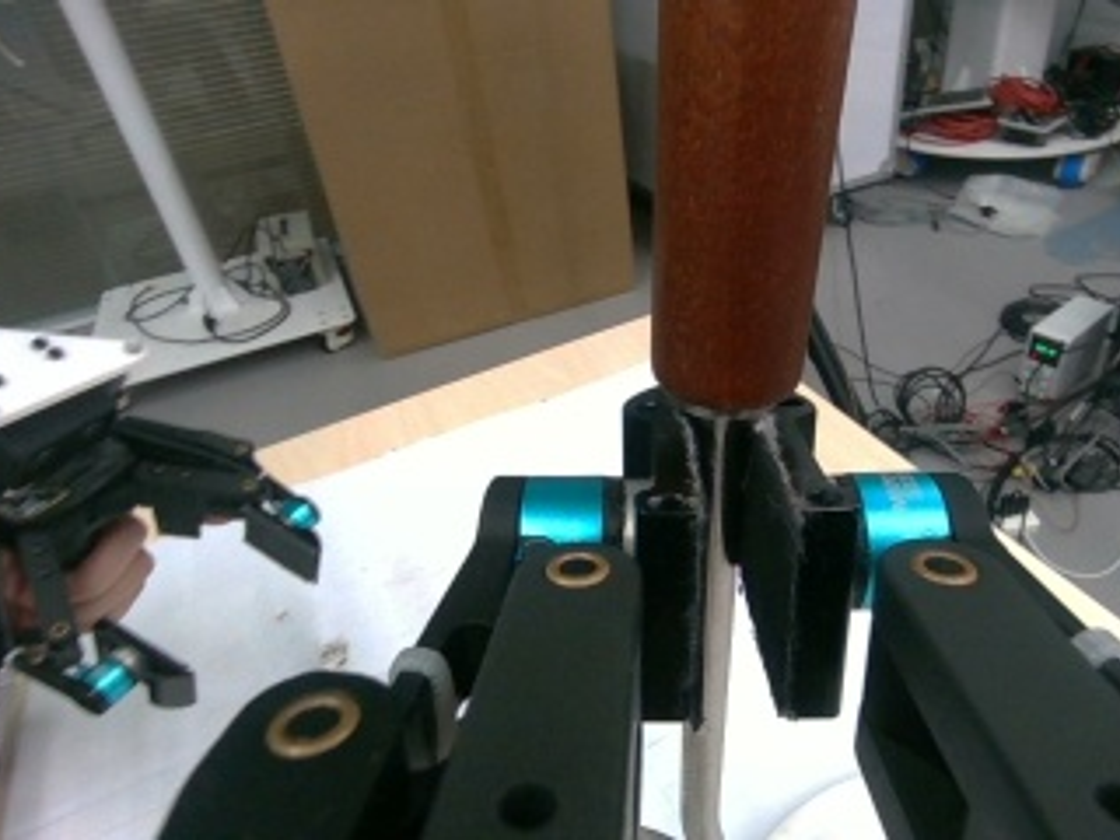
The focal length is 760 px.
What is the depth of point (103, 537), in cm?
33.1
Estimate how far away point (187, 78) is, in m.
2.08
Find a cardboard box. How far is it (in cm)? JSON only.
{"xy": [456, 92], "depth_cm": 171.3}
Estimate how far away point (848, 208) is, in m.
2.50
